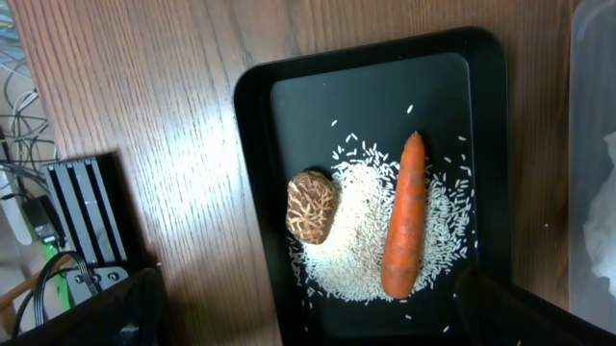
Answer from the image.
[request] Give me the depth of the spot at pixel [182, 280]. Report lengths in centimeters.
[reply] 32.2
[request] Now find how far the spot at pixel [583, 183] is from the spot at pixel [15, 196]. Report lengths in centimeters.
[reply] 153.7
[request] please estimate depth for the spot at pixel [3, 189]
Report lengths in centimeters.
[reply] 112.1
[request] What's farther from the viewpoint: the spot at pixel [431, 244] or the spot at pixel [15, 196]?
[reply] spot at pixel [15, 196]
